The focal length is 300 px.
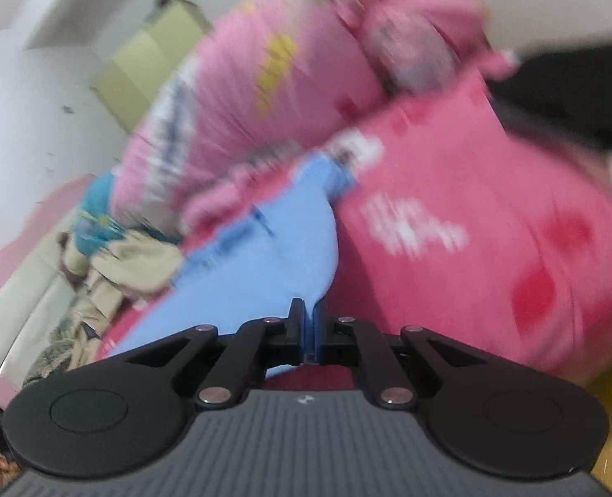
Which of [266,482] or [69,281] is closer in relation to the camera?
[266,482]

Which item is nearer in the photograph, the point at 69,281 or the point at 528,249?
the point at 528,249

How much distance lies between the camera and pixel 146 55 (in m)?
1.965

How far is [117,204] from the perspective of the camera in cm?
80.1

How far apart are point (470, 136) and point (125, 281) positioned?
85.1 centimetres

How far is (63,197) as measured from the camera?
1417 millimetres

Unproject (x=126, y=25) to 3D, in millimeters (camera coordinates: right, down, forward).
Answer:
(-1809, -2200, 2091)

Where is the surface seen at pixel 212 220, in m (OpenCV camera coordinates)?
(-0.247, -0.074, 0.792)

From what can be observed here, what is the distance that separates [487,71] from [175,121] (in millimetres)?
764

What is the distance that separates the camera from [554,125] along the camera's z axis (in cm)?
22.3

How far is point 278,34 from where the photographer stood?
0.578 meters

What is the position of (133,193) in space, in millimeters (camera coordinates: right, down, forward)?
(-482, -149, 758)

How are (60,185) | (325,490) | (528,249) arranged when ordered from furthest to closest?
(60,185)
(528,249)
(325,490)

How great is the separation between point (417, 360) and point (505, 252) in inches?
8.39

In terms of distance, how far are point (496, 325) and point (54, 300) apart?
1.601 m

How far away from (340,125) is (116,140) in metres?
2.305

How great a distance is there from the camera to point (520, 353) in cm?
17.8

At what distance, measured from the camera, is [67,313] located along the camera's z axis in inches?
40.71

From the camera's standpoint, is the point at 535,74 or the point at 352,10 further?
the point at 352,10

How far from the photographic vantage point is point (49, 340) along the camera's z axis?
944 mm

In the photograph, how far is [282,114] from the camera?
0.672 m

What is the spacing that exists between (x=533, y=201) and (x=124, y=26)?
3509mm

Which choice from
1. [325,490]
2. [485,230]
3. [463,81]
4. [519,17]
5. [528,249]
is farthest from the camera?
[519,17]
